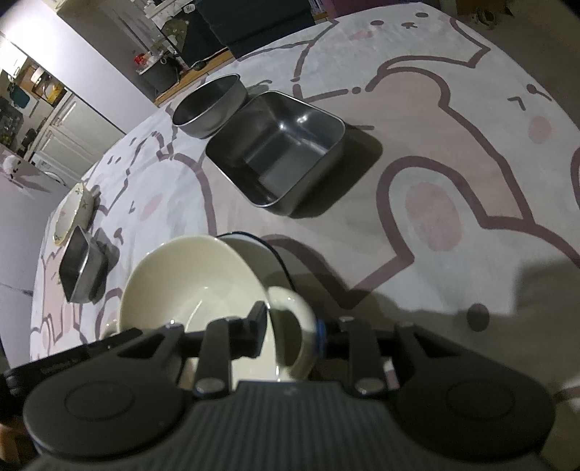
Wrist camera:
> So how far away from us is the surface at <350, 248> in this picture? (Unit: millimeters) Roughly is fine.
About 213 mm.
> The surface at <210, 34> or the surface at <170, 179>, farther from camera?
The surface at <210, 34>.
> Find which of the surface at <107, 94> and the surface at <362, 313> lies farther from the camera.
The surface at <107, 94>.
> Say the depth of the surface at <237, 63>. (Unit: millimeters) Roughly is fine.
About 412 mm.
> What's the distance to the surface at <98, 57> from the camera position? (Unit: millimeters) Roughly is fine.
About 1191 mm.
